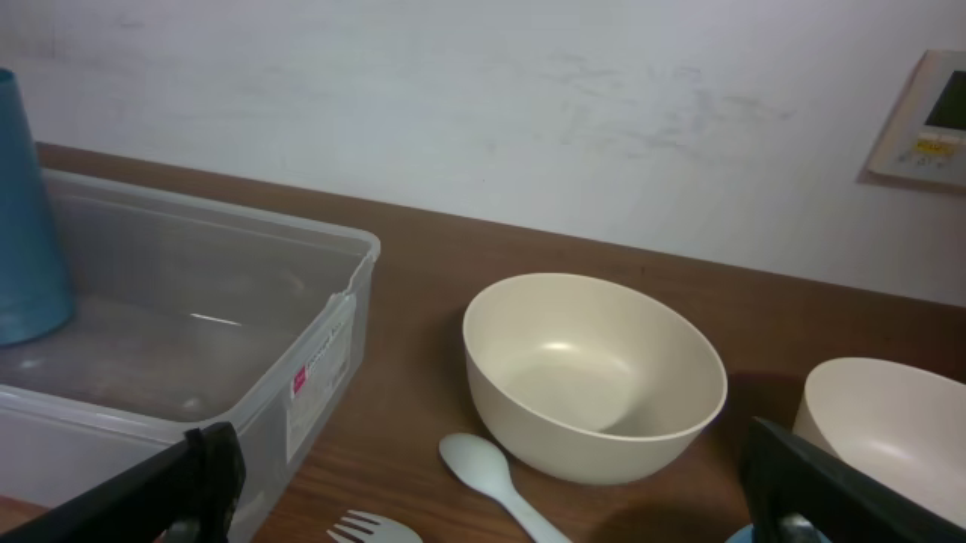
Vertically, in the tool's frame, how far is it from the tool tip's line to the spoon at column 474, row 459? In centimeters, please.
15.4 cm down
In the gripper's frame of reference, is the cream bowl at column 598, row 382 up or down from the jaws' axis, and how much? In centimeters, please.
16.4 cm down
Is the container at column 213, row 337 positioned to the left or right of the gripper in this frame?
left
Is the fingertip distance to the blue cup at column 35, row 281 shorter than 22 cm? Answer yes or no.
no
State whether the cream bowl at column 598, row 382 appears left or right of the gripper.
right
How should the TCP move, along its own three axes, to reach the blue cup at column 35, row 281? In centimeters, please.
30.3 cm to the left, 7.3 cm down, 22.3 cm forward
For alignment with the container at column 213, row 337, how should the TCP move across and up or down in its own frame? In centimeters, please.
20.2 cm to the left, 12.8 cm down
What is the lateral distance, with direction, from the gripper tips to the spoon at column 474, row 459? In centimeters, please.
0.3 cm to the left
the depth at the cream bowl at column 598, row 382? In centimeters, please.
about 37.6 cm
